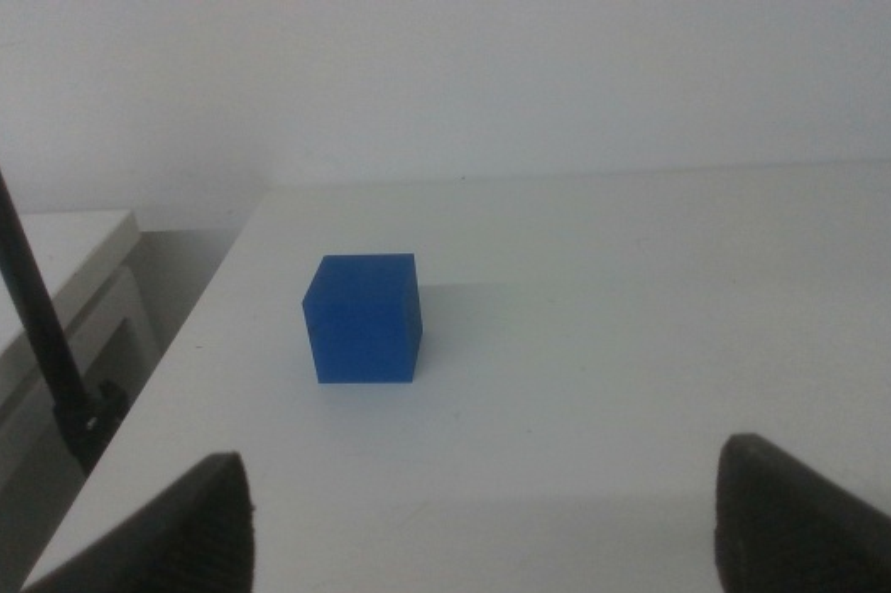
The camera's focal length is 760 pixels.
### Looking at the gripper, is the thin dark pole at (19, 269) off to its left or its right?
Confirmed: left.

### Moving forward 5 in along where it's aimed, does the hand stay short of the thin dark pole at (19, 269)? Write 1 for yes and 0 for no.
1

